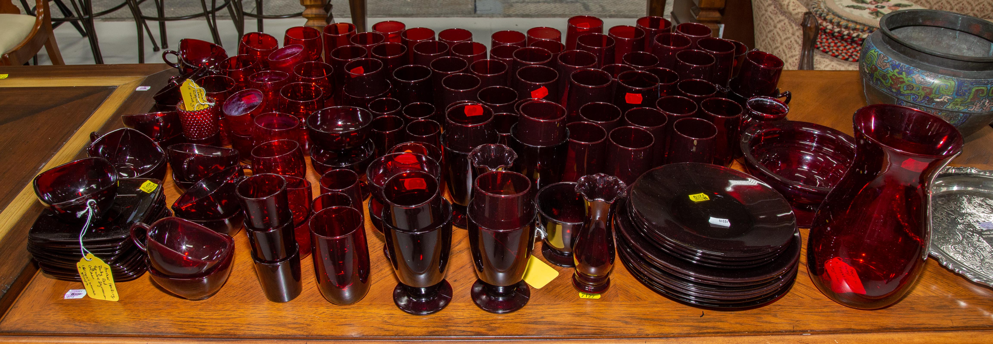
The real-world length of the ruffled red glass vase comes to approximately 24.6 cm.
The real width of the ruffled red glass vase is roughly 12.2 cm.
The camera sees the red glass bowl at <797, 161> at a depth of 106.4 cm.
